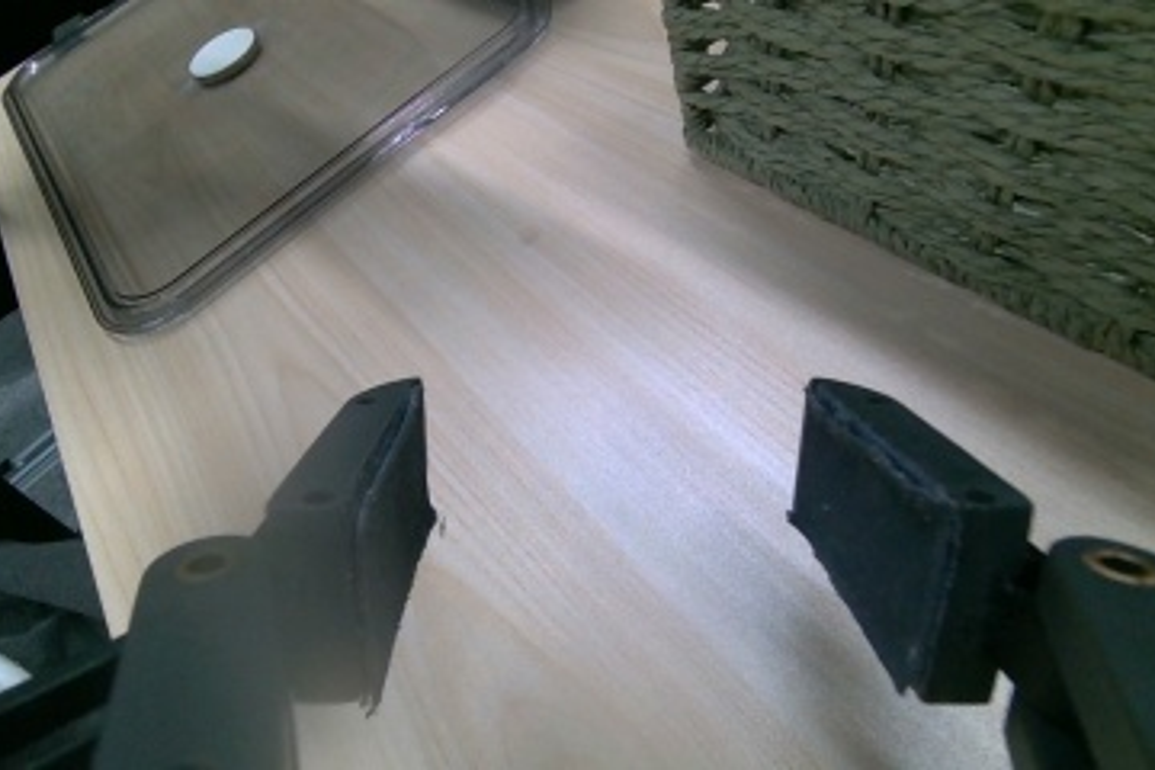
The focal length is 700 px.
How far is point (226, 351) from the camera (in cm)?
21.9
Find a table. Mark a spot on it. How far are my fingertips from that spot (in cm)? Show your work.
Where the fingertips would meet: at (605, 423), depth ≈ 11.2 cm
Table: at (595, 322), depth ≈ 18.0 cm
Ahead = object depth - fingertip depth = 18.0 - 11.2 = 6.8 cm
Right of the fingertips ≈ 0.3 cm
Down from the fingertips ≈ -2.2 cm
Total distance = sqrt(ahead^2 + right^2 + down^2) = sqrt(6.8^2 + 0.3^2 + (-2.2)^2) = 7.2 cm
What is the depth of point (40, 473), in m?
1.216
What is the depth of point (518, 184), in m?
0.219
